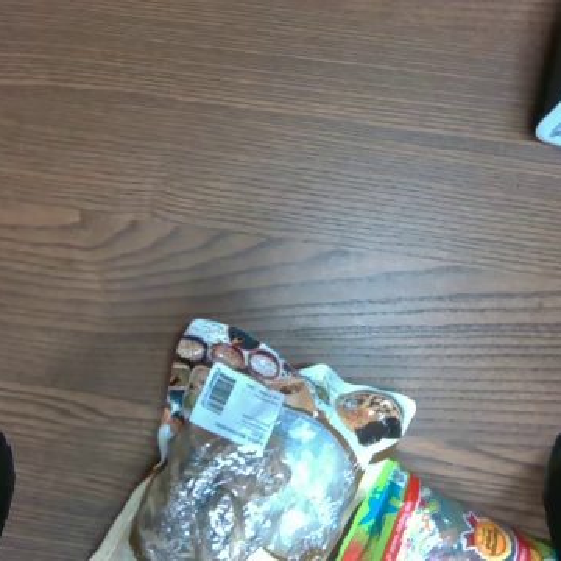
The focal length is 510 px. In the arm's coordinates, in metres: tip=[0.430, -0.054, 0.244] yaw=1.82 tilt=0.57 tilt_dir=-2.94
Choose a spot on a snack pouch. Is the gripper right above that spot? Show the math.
Snack pouch: pixel (281, 435)
Going straight down, the gripper lands at: (259, 375)
Offset right in the image ~ 0.014 m
Offset up in the image ~ -0.034 m
Image right, in the arm's axes = (cos(yaw), sin(yaw)) = (cos(1.82), sin(1.82)) = (-0.247, 0.969)
Image up, in the arm's axes = (-sin(yaw), cos(yaw)) = (-0.969, -0.247)
Move = offset right * image right + offset up * image up = 0.014 * (-0.247, 0.969) + (-0.034) * (-0.969, -0.247) = (0.029, 0.022) m
Goal = tip + move = (0.430, -0.054) + (0.029, 0.022) = (0.459, -0.032) m
Distance to move = sqrt(0.029**2 + 0.022**2) = 0.036 m
Lined up (within 0.02 m)? 0.036 >= 0.02, so no
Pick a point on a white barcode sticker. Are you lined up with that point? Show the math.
White barcode sticker: pixel (236, 410)
Going straight down, the gripper lands at: (259, 375)
Offset right in the image ~ -0.013 m
Offset up in the image ~ -0.020 m
Image right, in the arm's axes = (cos(yaw), sin(yaw)) = (cos(1.82), sin(1.82)) = (-0.247, 0.969)
Image up, in the arm's axes = (-sin(yaw), cos(yaw)) = (-0.969, -0.247)
Move = offset right * image right + offset up * image up = -0.013 * (-0.247, 0.969) + (-0.020) * (-0.969, -0.247) = (0.023, -0.008) m
Goal = tip + move = (0.430, -0.054) + (0.023, -0.008) = (0.453, -0.062) m
Distance to move = sqrt(0.023**2 + (-0.008)**2) = 0.024 m
Lined up (within 0.02 m)? 0.024 >= 0.02, so no
